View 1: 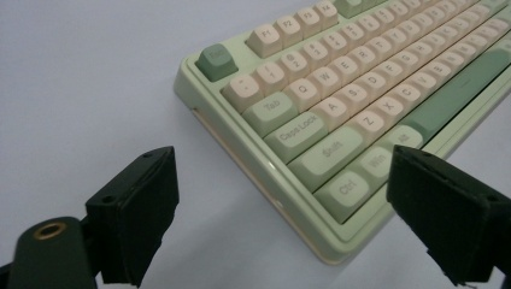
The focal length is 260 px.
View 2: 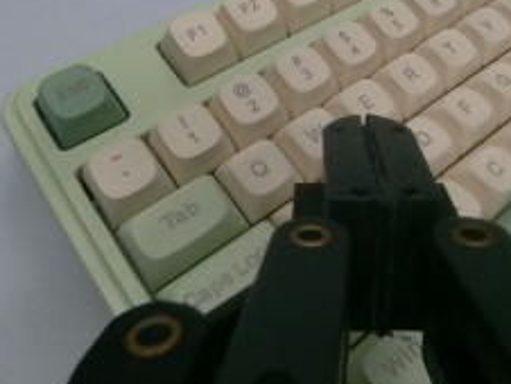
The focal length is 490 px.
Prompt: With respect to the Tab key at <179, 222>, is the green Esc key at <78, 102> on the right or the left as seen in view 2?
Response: Left

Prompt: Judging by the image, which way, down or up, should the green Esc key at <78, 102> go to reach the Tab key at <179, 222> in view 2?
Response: Down

